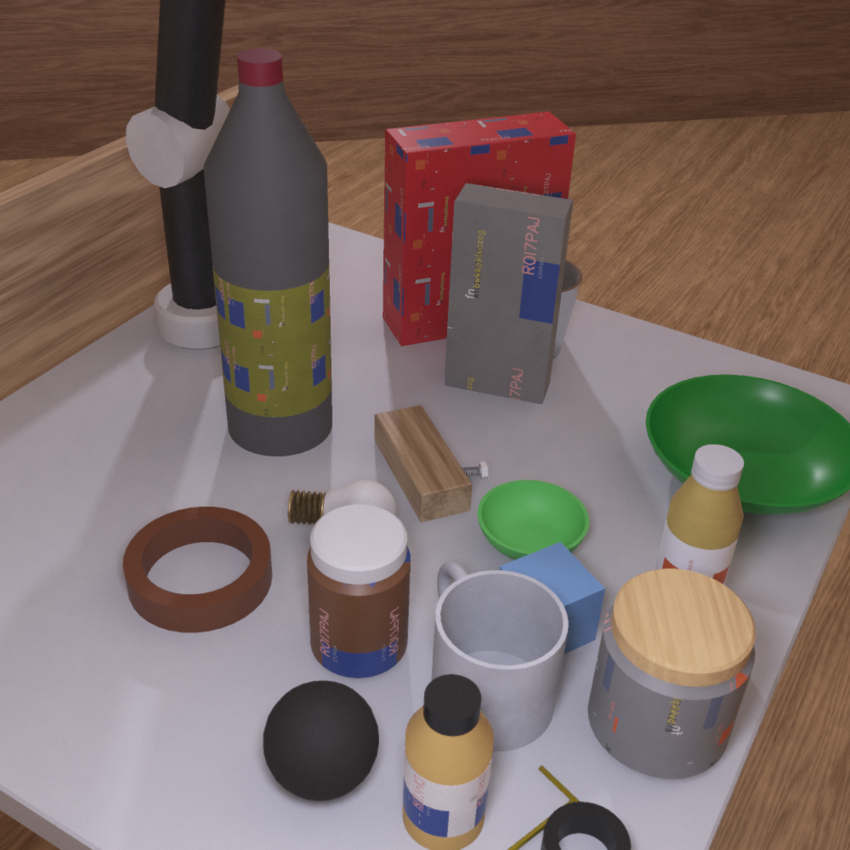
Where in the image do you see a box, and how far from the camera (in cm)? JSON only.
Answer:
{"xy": [505, 291], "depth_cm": 89.5}

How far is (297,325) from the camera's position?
2.664 ft

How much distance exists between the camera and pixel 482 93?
125.13 inches

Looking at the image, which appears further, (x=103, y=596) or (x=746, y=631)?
(x=103, y=596)

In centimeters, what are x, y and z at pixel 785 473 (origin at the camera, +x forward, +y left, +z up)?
(87.9, -29.4, -4.0)

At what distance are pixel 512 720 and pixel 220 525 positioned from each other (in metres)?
0.27

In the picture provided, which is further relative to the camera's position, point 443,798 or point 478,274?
point 478,274

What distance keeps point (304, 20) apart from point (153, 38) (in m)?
0.41

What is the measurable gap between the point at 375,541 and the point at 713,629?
0.20 m

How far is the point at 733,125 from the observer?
3370 mm

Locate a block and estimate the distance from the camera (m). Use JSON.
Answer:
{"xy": [422, 463], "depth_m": 0.833}

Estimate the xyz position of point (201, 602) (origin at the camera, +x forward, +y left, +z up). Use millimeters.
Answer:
(717, 149, -118)

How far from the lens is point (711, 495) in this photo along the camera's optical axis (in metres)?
0.68

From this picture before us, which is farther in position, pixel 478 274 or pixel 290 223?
pixel 478 274

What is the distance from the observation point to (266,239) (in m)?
0.76

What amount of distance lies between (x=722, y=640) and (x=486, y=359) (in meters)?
0.39

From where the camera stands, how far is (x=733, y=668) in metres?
0.60

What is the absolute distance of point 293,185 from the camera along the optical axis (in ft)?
2.45

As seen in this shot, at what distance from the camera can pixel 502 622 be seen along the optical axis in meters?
0.70
